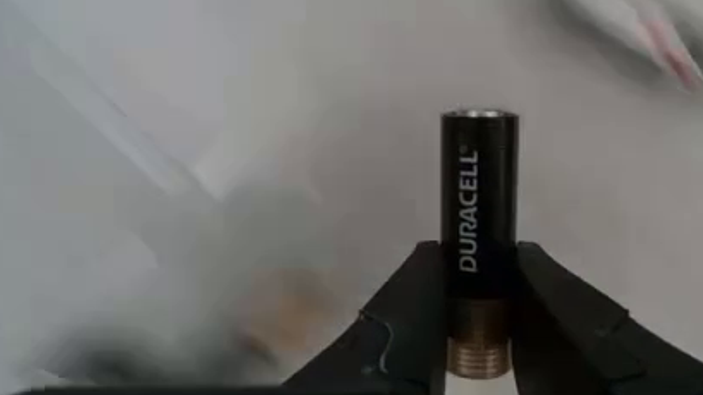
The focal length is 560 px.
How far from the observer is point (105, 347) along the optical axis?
0.159 metres

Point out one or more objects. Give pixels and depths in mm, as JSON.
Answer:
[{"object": "battery", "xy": [478, 234], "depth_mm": 93}]

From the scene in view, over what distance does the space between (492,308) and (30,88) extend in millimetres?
135

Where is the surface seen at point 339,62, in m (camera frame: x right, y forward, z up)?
(-0.003, 0.146, 0.035)

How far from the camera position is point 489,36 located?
5.55 inches

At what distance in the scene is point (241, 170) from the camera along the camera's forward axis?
15.1 cm

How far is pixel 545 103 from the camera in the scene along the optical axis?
0.460ft

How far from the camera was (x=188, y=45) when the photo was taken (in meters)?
0.151

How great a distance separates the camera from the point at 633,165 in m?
0.138

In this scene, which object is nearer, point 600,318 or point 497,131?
point 600,318

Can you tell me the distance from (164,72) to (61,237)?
52 millimetres

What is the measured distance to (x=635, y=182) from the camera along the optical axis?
139 mm

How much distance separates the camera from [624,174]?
0.455 ft

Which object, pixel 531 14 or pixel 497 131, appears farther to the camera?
pixel 531 14

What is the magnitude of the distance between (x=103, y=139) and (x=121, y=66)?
0.020 meters

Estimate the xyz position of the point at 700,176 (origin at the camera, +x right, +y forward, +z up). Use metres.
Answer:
(0.092, 0.136, 0.005)

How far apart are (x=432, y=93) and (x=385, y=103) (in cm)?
1.2

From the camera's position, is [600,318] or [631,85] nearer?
[600,318]
